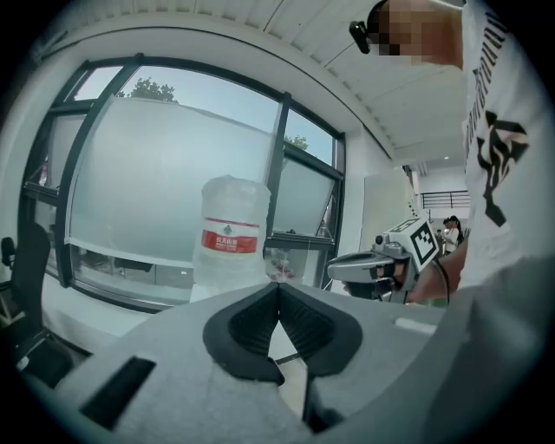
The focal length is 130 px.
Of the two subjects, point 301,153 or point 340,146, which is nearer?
point 301,153

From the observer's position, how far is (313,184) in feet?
4.589

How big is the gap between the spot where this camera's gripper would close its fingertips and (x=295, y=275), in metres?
1.633

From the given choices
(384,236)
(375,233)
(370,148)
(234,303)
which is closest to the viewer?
(234,303)

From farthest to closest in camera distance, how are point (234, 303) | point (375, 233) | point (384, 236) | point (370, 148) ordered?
point (370, 148), point (375, 233), point (384, 236), point (234, 303)

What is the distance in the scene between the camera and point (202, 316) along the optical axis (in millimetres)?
51

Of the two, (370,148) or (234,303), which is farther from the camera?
(370,148)

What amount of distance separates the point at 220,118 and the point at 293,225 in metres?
1.215

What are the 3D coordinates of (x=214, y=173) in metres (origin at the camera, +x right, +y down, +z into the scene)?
(-0.480, -0.351, 0.911)

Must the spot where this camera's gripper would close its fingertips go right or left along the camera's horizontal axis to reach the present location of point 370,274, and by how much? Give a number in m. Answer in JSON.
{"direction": "right", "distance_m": 0.133}

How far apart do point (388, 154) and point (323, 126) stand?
4.609ft

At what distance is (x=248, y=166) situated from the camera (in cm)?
102.9

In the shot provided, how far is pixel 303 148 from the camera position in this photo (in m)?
1.356

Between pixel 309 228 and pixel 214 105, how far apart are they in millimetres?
1547

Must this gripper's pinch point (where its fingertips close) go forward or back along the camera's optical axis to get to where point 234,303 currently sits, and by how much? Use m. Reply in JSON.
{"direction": "back", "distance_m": 0.042}

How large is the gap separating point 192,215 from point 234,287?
0.684 metres

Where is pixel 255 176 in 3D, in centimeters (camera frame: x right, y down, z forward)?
(-18.7, -35.8, 105.9)

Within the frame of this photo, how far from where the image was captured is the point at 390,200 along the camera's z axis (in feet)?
3.241

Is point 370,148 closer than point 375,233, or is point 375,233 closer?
point 375,233

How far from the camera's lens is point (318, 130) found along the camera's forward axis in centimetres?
148.2

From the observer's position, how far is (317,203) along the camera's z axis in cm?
146.6

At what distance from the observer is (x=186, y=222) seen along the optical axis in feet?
2.724

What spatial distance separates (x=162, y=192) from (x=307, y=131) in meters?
1.597

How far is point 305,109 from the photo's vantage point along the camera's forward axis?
1304 millimetres

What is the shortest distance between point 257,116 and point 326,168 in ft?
2.939

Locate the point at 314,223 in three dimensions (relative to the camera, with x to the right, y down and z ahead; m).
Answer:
(0.424, 0.049, 1.486)

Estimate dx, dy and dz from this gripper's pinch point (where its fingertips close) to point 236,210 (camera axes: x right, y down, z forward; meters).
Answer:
(-0.143, -0.082, 0.305)
